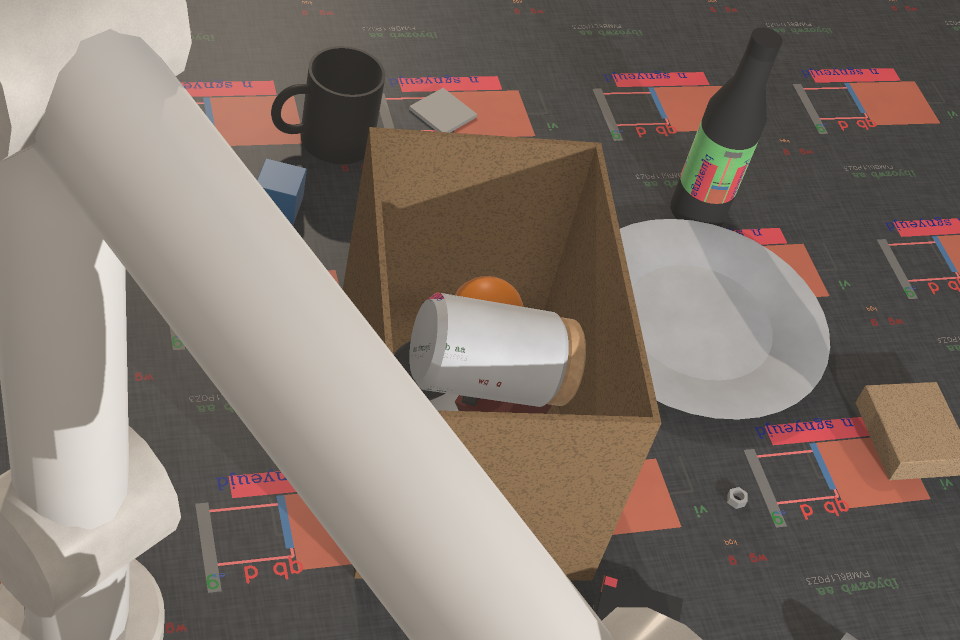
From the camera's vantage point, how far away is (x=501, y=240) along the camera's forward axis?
138.4cm

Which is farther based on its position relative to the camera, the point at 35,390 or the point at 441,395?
the point at 441,395

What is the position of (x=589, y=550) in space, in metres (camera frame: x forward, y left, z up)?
(1.243, -0.089, -0.188)

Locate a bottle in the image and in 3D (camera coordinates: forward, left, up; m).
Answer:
(727,136), at (1.491, -0.242, 0.179)

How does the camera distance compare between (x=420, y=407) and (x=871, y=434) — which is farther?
(x=871, y=434)

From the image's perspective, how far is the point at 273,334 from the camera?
68.6 centimetres

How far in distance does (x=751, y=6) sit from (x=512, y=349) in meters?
0.872

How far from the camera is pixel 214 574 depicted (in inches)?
48.05

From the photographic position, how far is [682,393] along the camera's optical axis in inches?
55.86

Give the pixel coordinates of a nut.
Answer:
(737, 493)

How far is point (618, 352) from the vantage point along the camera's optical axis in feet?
3.984

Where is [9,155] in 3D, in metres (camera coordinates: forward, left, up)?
(0.713, 0.220, 0.077)

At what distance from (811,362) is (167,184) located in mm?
910

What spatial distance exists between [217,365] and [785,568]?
759 mm

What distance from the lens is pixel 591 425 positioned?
1.111 m

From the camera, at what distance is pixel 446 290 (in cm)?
142.9

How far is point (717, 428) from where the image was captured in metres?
1.414

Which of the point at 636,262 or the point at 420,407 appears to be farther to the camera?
the point at 636,262

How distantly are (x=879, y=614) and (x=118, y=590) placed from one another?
643 mm
